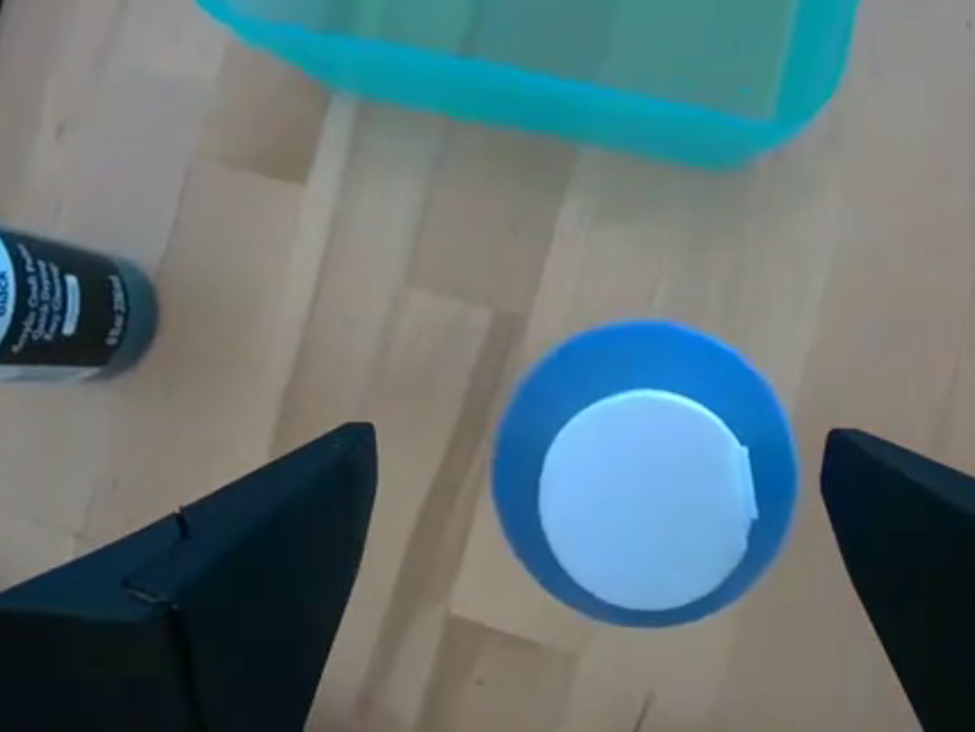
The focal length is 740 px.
What's the left-right separation from the fingertips to the white cap at pixel (645, 505) (mm)? About 4 millimeters right.
How far from the camera would you say the white cap at pixel (645, 505) is (mm)? 91 millimeters or so.
